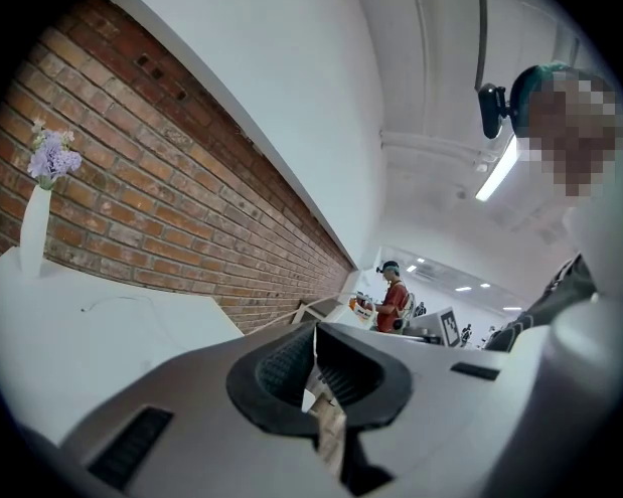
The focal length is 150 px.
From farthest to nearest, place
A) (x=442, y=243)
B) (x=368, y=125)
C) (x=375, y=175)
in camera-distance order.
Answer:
1. (x=442, y=243)
2. (x=375, y=175)
3. (x=368, y=125)

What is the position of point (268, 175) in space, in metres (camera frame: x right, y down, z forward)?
(-0.218, -0.367, 0.706)

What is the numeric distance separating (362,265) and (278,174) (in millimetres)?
2597

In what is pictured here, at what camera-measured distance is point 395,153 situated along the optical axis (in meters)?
1.93

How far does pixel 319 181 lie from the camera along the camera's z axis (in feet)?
2.75

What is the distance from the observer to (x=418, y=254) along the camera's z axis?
2763mm

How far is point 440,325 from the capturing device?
0.501 ft

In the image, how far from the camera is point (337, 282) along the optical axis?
7.845 feet

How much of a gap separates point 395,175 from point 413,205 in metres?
0.97

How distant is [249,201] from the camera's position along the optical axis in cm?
67.8

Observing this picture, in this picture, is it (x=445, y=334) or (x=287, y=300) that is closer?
(x=445, y=334)

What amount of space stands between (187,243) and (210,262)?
0.14 m

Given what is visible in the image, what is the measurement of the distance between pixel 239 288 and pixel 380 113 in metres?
2.21

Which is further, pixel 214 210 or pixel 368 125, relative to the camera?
pixel 368 125

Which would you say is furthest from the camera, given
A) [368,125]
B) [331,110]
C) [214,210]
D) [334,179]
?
[368,125]

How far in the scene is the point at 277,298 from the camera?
1.14 meters

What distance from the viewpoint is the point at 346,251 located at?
175.6cm

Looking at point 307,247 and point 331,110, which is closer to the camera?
point 331,110

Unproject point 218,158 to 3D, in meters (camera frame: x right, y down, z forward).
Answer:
(-0.358, -0.348, 0.487)

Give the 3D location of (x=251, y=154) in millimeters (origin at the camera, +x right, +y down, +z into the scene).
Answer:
(-269, -419, 589)

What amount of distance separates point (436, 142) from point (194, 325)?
2434mm

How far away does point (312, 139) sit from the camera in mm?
661

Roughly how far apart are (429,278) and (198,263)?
638.2 cm
